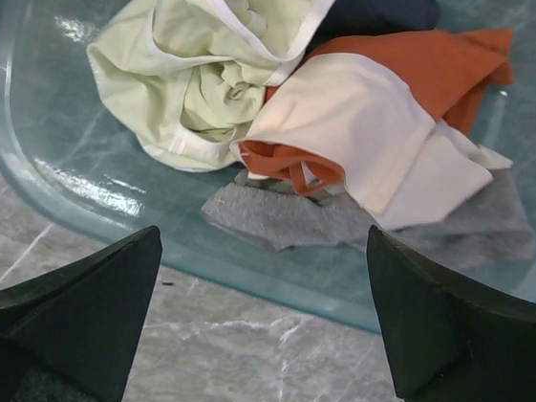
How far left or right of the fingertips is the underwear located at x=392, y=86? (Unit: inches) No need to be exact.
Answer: right 3
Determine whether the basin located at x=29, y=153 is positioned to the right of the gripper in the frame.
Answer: No.
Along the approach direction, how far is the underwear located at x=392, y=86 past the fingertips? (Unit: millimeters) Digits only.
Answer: 104
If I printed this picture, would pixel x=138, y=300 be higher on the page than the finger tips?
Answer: No.
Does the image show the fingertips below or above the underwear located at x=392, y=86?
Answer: Below.
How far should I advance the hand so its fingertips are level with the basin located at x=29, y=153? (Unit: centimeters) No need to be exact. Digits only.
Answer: 13
